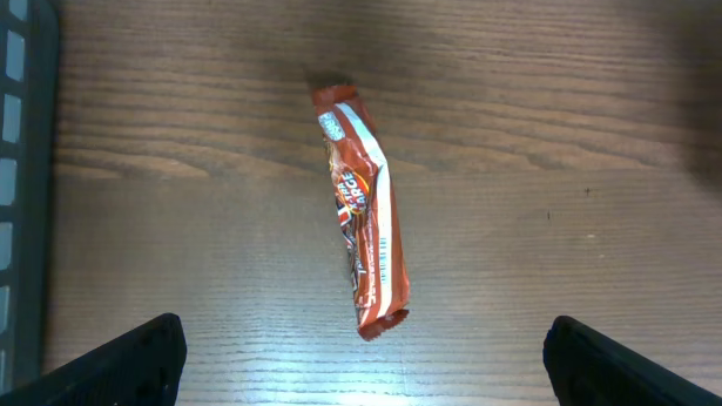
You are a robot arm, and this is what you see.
Along the viewing direction, how far away is the surface at x=73, y=52?
(1) 27 cm
(2) 44 cm
(3) 71 cm
Answer: (1) 27 cm
Along the viewing direction, how far away is the surface at x=195, y=212?
(1) 15 cm
(2) 27 cm
(3) 50 cm
(4) 93 cm
Answer: (2) 27 cm
Along the viewing direction, how far away is the surface at x=402, y=371?
(1) 28 cm
(2) 64 cm
(3) 19 cm
(4) 43 cm
Answer: (1) 28 cm
Along the viewing direction, how far away is the surface at x=355, y=252?
(1) 27 cm
(2) 19 cm
Answer: (1) 27 cm
Along the viewing direction, how far away is the surface at x=685, y=297?
(1) 62 cm
(2) 15 cm
(3) 7 cm
(4) 30 cm
Answer: (4) 30 cm
Along the viewing direction, how far away is the surface at x=526, y=315?
(1) 29 cm
(2) 43 cm
Answer: (1) 29 cm
distance from camera to the surface at x=578, y=56?
(1) 49 cm
(2) 30 cm
Answer: (2) 30 cm
